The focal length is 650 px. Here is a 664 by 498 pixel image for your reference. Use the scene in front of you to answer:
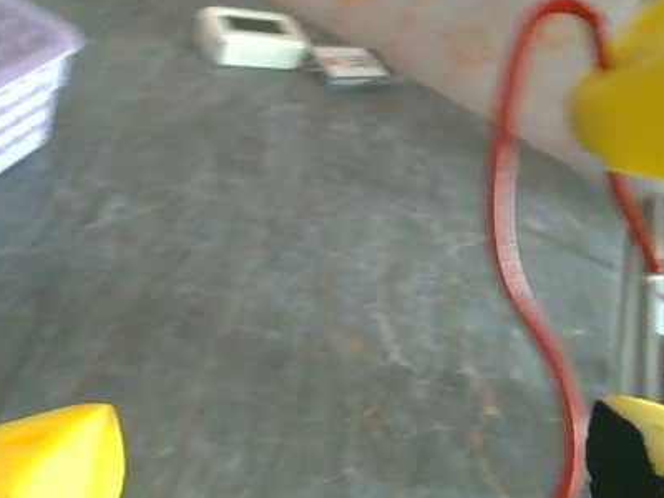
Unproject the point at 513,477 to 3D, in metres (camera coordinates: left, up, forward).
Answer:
(-0.100, -0.125, 0.366)

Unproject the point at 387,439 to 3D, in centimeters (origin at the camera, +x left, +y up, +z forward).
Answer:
(-3.0, -10.0, 35.4)

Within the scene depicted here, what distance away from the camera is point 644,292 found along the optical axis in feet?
1.762

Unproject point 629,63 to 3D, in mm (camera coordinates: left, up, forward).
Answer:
(-61, 38, 129)

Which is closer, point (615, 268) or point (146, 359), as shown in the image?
point (146, 359)

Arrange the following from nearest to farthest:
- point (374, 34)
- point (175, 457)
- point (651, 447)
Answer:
point (651, 447)
point (175, 457)
point (374, 34)

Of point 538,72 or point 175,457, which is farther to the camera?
point 538,72

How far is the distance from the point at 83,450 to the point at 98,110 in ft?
1.315

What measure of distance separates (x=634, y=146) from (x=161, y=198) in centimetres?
32.9

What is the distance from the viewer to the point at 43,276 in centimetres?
34.5

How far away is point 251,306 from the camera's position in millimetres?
381

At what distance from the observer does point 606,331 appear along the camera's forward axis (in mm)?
484

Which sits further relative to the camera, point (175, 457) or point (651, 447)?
point (175, 457)

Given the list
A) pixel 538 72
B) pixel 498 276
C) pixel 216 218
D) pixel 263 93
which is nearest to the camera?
pixel 216 218

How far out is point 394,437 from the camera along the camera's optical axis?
14.02 inches

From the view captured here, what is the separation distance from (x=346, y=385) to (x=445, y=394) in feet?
0.206

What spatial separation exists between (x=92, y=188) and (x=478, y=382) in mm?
263

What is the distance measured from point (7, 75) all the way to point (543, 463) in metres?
0.355

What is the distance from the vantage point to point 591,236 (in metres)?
0.566

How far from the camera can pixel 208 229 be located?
409mm

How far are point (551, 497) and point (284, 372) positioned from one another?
0.162 m

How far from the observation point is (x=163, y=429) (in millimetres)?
314

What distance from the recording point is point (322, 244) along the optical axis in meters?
0.436
